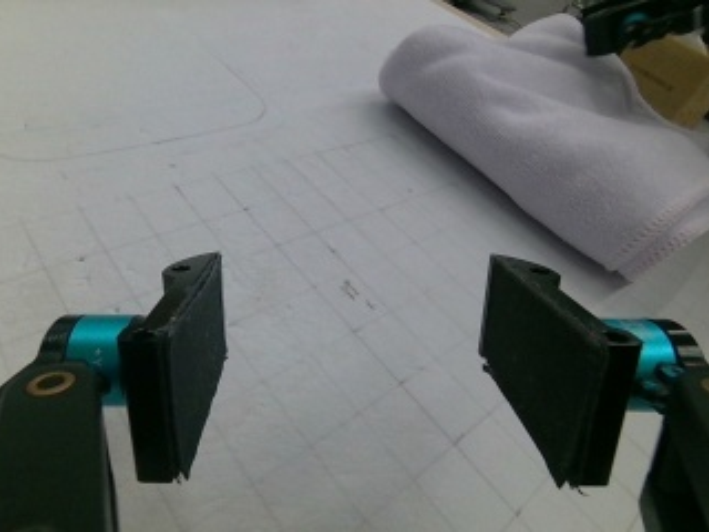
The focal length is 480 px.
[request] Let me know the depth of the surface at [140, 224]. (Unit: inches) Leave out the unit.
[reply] 6.8
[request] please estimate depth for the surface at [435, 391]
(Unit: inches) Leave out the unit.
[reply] 6.3
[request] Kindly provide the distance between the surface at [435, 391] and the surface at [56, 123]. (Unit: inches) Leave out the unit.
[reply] 7.6
